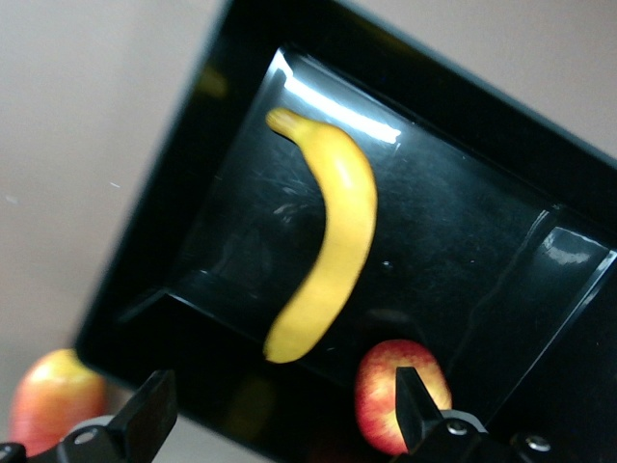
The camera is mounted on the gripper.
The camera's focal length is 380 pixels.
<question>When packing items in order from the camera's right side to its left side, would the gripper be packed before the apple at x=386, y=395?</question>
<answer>No.</answer>
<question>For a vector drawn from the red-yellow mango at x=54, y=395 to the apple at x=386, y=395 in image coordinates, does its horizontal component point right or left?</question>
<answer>Right.</answer>
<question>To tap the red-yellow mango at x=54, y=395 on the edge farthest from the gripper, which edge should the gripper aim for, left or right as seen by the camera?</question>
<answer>Left.</answer>
